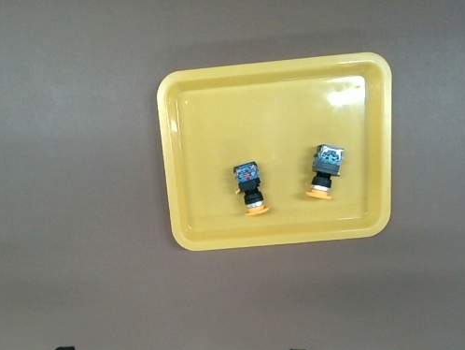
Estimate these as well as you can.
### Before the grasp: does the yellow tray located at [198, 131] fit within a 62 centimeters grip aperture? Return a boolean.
True

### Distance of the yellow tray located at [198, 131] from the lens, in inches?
Approx. 21.8 inches

